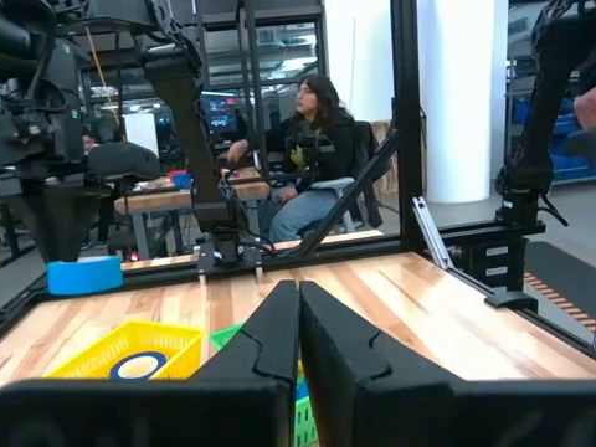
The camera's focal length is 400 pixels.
Query: Would taping a card over the left half of the image leave the yellow bin at (137,337) mostly uncovered?
Result: no
Query: If you stood in front of the camera facing into its lens, which hand would be on the side of the tape roll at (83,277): right or left?
Result: right
